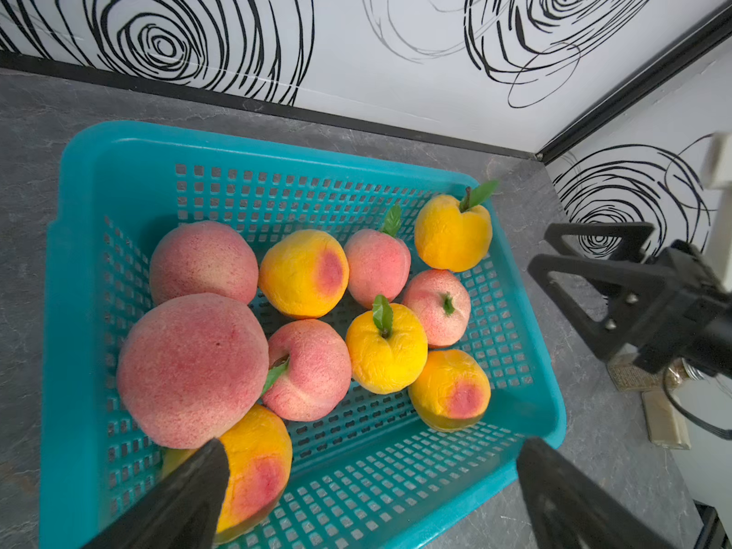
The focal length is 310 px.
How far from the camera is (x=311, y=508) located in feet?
0.697

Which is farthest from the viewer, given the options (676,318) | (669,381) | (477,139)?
(477,139)

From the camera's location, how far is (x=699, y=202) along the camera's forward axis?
0.542 metres

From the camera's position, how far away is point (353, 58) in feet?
1.288

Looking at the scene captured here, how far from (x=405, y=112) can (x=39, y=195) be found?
0.446m

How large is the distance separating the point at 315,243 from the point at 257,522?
7.08 inches

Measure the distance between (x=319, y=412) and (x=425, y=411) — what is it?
0.351 ft

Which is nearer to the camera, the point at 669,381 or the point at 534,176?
the point at 669,381

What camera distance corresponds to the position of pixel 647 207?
1.982 feet

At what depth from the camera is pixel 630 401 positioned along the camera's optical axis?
0.546m

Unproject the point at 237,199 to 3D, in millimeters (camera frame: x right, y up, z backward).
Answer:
(-101, 55, -245)

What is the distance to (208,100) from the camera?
35.9 centimetres

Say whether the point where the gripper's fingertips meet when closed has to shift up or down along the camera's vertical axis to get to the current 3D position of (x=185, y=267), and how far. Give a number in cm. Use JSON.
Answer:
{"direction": "up", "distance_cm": 5.5}

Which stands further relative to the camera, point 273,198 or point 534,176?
point 534,176

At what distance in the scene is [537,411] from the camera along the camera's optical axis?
0.290m

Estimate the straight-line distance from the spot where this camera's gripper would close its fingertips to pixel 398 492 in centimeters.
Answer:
15.5

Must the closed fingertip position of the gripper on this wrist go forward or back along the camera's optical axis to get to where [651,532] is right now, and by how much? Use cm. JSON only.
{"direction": "back", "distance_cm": 3.5}

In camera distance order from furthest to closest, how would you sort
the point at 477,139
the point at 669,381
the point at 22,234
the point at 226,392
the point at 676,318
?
the point at 477,139 > the point at 669,381 > the point at 22,234 > the point at 676,318 > the point at 226,392

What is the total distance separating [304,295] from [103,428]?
0.439 feet

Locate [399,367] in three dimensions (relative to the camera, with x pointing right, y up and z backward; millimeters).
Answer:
(29, -74, -258)

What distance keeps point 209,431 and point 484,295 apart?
28.2 cm

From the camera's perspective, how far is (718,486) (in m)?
0.542

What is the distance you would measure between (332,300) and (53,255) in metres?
0.164

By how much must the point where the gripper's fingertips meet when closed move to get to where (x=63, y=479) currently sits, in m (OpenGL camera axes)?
(-0.124, -0.026, -0.030)

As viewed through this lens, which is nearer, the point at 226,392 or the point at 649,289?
the point at 226,392

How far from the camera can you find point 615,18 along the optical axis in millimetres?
459

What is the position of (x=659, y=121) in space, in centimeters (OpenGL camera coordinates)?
(56.0, 27.4, -57.8)
